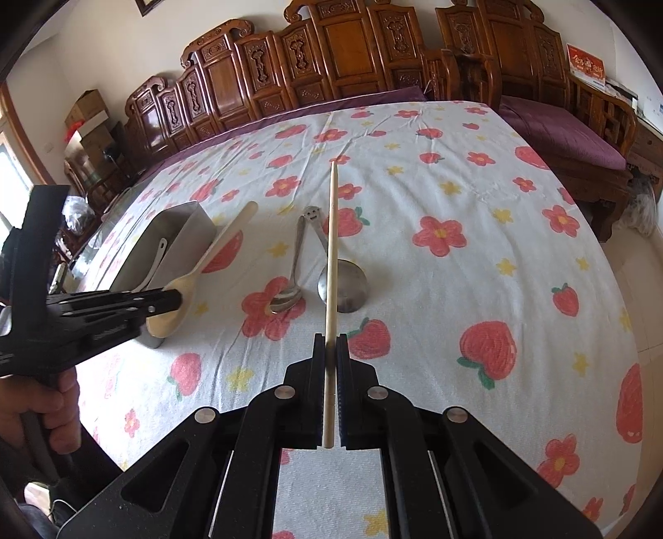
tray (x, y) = (182,231)
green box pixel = no green box visible
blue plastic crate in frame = false
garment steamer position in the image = not found
